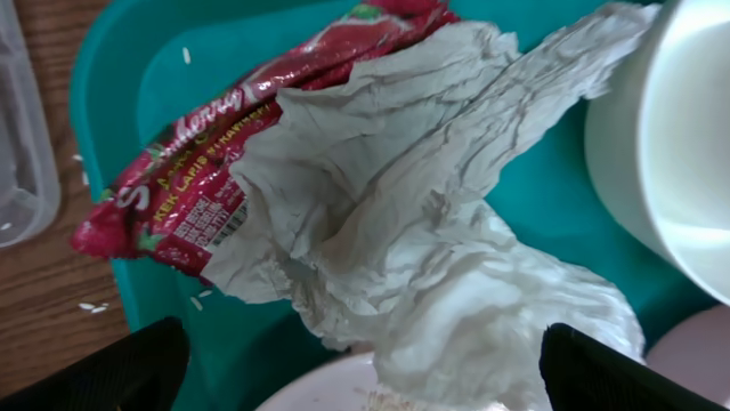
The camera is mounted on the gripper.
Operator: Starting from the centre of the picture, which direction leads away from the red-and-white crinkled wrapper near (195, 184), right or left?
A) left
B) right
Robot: B
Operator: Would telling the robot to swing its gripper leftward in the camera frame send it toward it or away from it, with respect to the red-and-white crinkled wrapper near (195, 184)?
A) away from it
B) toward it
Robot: B
